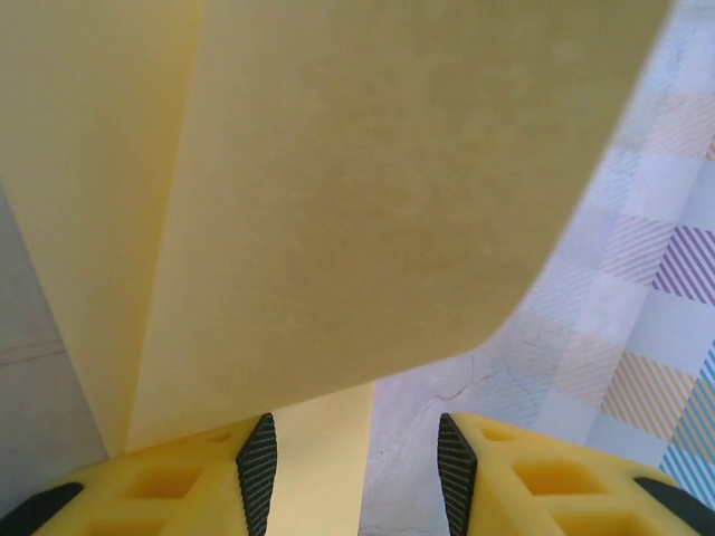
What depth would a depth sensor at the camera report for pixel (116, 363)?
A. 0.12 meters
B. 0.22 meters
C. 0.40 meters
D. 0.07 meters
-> D
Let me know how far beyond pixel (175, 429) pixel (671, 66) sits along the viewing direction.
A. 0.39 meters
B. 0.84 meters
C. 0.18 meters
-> C
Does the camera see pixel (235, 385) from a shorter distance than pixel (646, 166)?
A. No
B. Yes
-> B
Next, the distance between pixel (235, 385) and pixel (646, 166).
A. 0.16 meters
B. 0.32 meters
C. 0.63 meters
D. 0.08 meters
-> B
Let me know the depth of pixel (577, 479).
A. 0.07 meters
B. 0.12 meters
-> A
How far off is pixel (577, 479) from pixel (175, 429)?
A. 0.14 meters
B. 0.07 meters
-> B
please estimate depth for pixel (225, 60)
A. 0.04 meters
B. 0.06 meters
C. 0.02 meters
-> B
